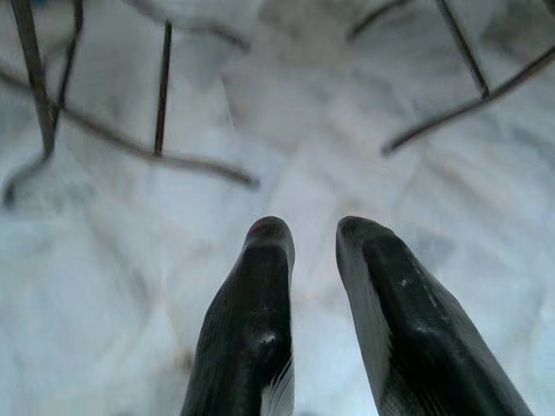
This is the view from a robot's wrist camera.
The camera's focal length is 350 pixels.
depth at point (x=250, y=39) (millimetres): 1037
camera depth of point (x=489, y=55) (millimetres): 935
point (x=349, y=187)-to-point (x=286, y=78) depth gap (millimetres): 134
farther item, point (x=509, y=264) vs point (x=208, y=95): point (x=208, y=95)
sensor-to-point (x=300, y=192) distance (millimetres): 826
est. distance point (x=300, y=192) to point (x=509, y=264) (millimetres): 486
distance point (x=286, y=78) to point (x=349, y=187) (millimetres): 364
